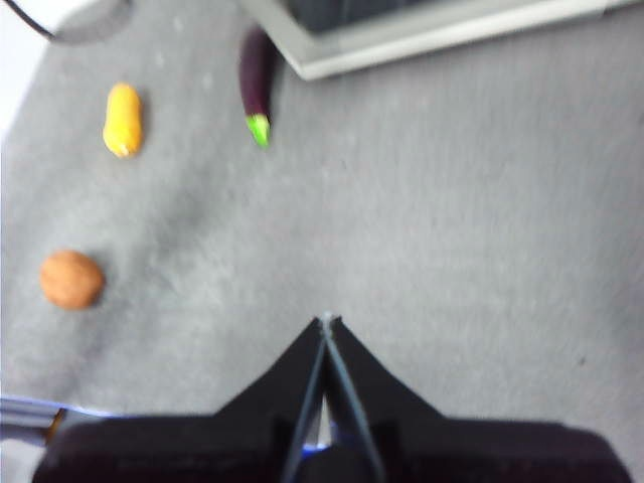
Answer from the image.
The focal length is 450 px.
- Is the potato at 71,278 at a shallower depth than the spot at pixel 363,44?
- no
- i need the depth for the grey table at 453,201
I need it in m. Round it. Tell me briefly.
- Looks like 0.38 m.
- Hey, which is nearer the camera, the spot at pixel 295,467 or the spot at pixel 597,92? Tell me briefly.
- Going with the spot at pixel 295,467.
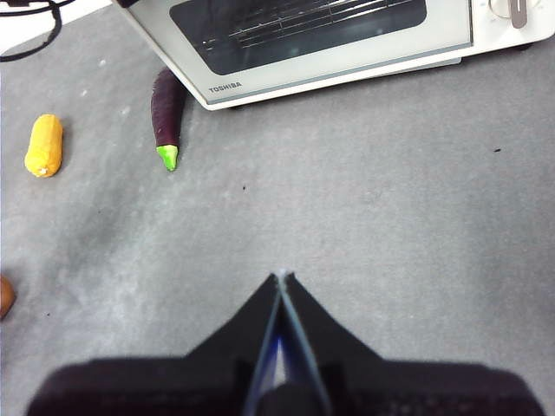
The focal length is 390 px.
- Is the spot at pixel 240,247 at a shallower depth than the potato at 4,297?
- yes
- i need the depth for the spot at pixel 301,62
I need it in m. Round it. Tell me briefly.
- Looks like 0.39 m.
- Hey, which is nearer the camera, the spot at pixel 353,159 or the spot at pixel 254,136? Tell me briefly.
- Going with the spot at pixel 353,159.
